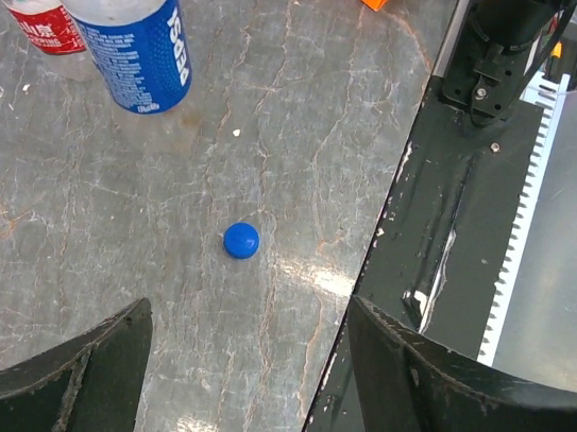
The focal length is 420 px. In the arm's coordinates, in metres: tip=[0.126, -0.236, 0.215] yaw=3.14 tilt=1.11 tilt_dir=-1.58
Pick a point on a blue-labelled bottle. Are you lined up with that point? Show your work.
Blue-labelled bottle: pixel (134, 37)
Where the gripper would land if lowered vertically: (249, 338)
Error right in the picture ≈ -0.062 m
Error up in the picture ≈ 0.152 m
Picture right, in the arm's axes = (cos(yaw), sin(yaw)) = (cos(3.14), sin(3.14)) = (-1.000, 0.002)
Picture up, in the arm's axes = (-sin(yaw), cos(yaw)) = (-0.002, -1.000)
Move = error right · picture right + error up · picture up = -0.062 · (-1.000, 0.002) + 0.152 · (-0.002, -1.000) = (0.062, -0.152) m
Target = tip + move = (0.126, -0.236) + (0.062, -0.152) = (0.188, -0.388) m
Distance to move = √(0.062² + (-0.152)²) = 0.164 m
Lined up (within 0.02 m)? 0.164 ≥ 0.02, so no
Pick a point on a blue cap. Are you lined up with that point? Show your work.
Blue cap: pixel (240, 241)
Where the gripper would land if lowered vertically: (249, 338)
Error right in the picture ≈ -0.007 m
Error up in the picture ≈ 0.080 m
Picture right, in the arm's axes = (cos(yaw), sin(yaw)) = (cos(3.14), sin(3.14)) = (-1.000, 0.002)
Picture up, in the arm's axes = (-sin(yaw), cos(yaw)) = (-0.002, -1.000)
Move = error right · picture right + error up · picture up = -0.007 · (-1.000, 0.002) + 0.080 · (-0.002, -1.000) = (0.007, -0.080) m
Target = tip + move = (0.126, -0.236) + (0.007, -0.080) = (0.133, -0.316) m
Distance to move = √(0.007² + (-0.080)²) = 0.080 m
Lined up (within 0.02 m)? 0.080 ≥ 0.02, so no
